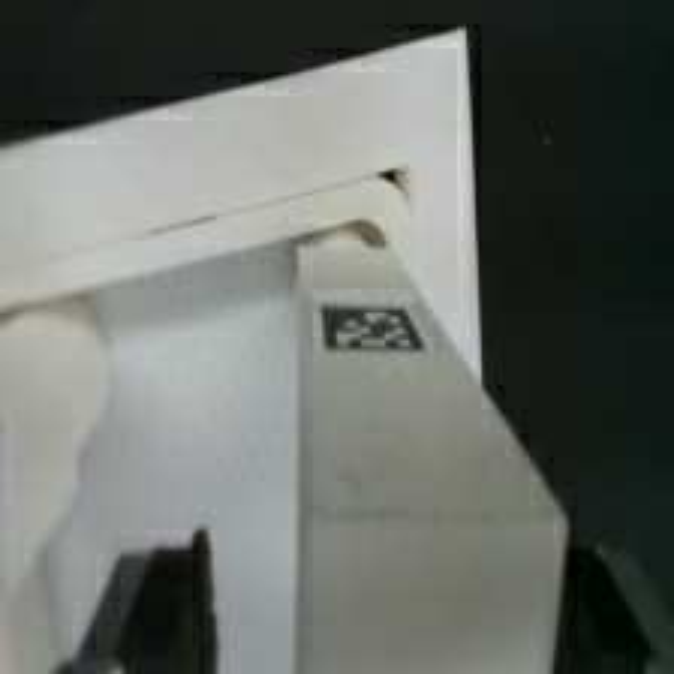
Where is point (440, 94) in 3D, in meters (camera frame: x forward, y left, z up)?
(0.151, -0.031, 0.042)

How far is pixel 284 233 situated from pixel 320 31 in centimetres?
4.8

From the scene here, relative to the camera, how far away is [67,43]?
0.540ft

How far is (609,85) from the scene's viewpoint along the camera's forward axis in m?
0.184

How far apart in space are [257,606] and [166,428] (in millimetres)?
56

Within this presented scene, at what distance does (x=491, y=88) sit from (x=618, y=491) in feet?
0.378

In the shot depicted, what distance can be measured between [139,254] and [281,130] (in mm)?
49

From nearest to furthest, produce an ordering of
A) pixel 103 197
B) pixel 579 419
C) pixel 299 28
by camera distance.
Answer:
pixel 103 197, pixel 299 28, pixel 579 419

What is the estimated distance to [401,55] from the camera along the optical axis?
148mm

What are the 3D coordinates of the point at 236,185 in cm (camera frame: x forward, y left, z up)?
(14.9, 3.3, 2.6)

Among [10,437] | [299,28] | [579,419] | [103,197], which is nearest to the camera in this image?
[10,437]

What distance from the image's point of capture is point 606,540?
212mm

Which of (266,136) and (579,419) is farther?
(579,419)

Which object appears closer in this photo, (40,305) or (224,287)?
(40,305)

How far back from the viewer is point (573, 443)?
20.4cm

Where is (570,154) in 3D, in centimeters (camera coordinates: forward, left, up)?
(18.6, -8.9, 3.9)

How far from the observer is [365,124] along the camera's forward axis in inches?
5.91

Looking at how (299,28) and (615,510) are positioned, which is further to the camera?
(615,510)

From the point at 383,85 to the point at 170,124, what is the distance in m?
0.066

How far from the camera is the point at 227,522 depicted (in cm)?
19.2

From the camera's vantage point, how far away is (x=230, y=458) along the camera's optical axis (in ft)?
0.619

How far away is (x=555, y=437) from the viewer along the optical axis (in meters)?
0.202
